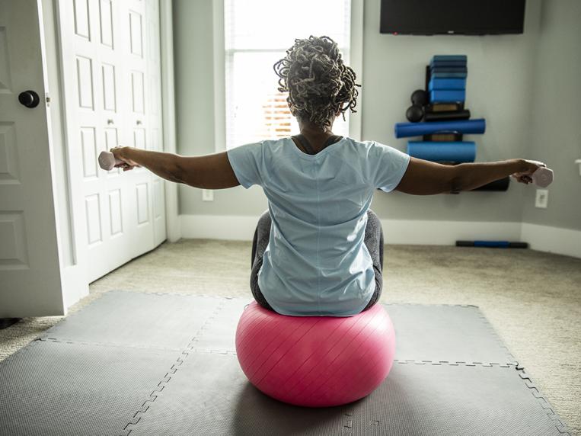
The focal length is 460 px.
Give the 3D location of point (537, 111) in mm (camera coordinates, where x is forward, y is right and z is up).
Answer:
(3523, 1912, 823)

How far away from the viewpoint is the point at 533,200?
142 inches

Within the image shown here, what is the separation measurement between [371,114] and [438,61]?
2.08 feet

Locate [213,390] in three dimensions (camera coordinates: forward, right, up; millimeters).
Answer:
(1573, -261, -587)

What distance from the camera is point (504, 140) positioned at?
3619mm

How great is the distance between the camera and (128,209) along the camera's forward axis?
3148 millimetres

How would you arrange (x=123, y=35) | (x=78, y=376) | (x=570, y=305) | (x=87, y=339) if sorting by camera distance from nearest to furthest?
1. (x=78, y=376)
2. (x=87, y=339)
3. (x=570, y=305)
4. (x=123, y=35)

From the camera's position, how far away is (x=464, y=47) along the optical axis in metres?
3.53

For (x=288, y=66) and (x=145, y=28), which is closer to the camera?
(x=288, y=66)

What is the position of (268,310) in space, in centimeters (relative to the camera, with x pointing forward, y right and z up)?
(151, -7, -30)

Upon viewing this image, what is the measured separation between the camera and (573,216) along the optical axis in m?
3.36

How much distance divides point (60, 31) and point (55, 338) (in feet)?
4.71

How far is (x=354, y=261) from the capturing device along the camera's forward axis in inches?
56.7

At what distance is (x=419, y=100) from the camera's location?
11.5ft

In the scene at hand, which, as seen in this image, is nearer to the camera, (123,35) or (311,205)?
(311,205)

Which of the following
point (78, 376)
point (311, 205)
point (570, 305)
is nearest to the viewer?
point (311, 205)

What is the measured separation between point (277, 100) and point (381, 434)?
111 inches

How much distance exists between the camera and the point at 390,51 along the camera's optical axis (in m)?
3.59

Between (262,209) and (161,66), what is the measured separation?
4.46 ft

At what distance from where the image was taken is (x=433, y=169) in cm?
134

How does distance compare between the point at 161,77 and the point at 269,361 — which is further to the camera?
the point at 161,77

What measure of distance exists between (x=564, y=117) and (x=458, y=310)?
197 cm

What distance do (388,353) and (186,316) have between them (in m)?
1.11
